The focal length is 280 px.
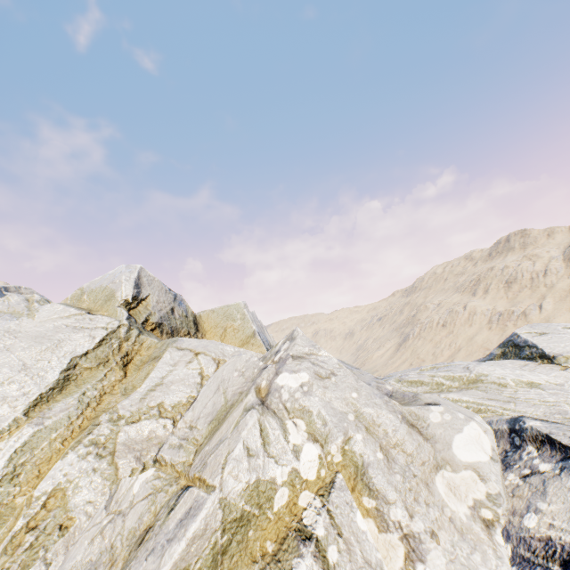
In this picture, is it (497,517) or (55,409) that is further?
(55,409)

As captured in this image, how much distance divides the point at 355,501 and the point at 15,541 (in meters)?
7.70

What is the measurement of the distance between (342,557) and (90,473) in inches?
282

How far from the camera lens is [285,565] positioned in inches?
150

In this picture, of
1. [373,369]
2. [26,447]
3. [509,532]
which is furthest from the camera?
[373,369]

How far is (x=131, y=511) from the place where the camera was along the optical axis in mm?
5859

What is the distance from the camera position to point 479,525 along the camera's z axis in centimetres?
378

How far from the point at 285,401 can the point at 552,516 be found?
425 centimetres

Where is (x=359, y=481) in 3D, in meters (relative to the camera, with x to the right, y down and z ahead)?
(1.17, 3.08, 4.47)

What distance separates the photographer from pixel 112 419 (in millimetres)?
8586

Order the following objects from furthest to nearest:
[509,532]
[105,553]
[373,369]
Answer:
[373,369] → [105,553] → [509,532]

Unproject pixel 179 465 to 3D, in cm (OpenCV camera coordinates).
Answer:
(-232, 397, 627)

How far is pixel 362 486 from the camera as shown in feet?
14.5

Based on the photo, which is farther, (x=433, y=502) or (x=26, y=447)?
(x=26, y=447)

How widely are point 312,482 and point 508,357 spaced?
14759 mm

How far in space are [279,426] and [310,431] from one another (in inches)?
23.0

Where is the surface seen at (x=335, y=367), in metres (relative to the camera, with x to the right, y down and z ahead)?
(1.15, 1.88, 6.51)

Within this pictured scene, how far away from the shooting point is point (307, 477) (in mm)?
4699

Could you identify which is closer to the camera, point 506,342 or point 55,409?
point 55,409

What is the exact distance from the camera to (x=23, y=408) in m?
8.23

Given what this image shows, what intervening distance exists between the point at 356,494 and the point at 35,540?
7430 mm

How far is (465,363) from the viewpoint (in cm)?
1416

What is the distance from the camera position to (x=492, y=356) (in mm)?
16094
